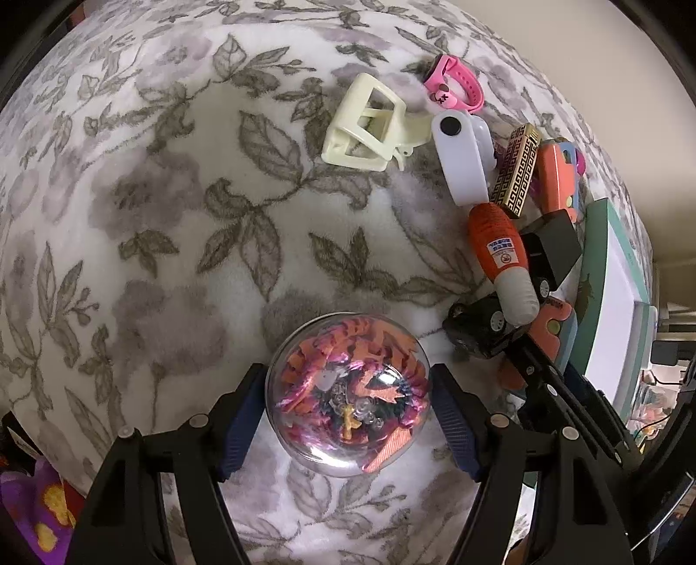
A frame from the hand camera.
The scene depth at the blanket @ (173, 217) is 0.11m.
The segment joining the blanket @ (173, 217) and the surface at (241, 419) has a length of 0.10m.
The depth of the surface at (241, 419) is 0.08m.
In camera coordinates, the surface at (449, 226) has a depth of 0.15m.
The surface at (289, 151) appears at a camera distance of 0.13m.
Comparing the surface at (568, 271) and the surface at (527, 207), the smaller distance from the camera belongs to the surface at (568, 271).
The scene depth at the surface at (461, 281) is 0.15m.
